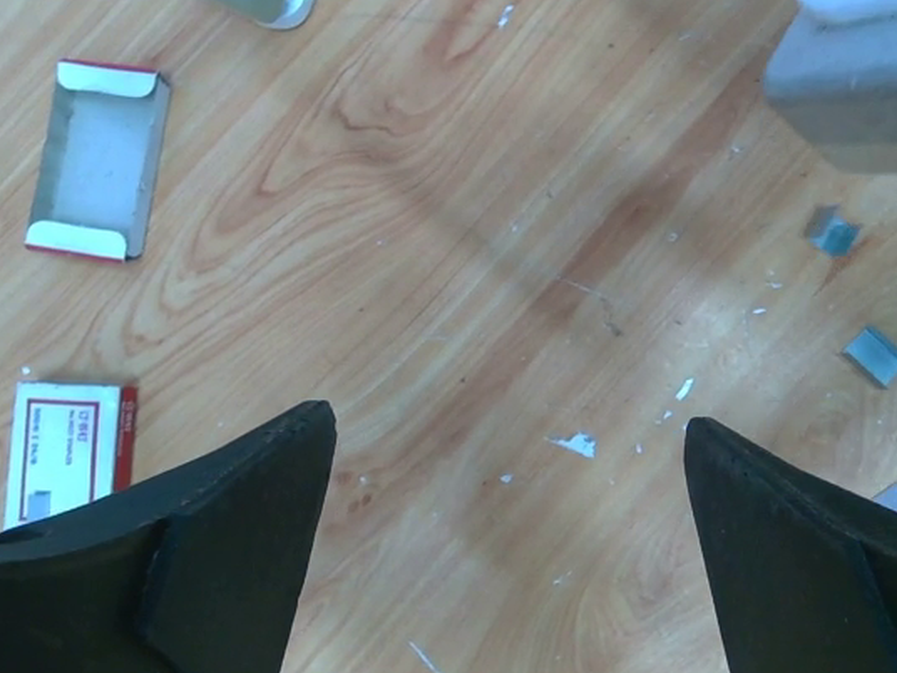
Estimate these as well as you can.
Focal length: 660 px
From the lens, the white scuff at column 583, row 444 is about 23.1 cm away.
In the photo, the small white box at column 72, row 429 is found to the left of the gripper.
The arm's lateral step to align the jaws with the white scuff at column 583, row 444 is 2.6 cm right.
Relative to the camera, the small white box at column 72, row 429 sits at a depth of 22.6 cm.
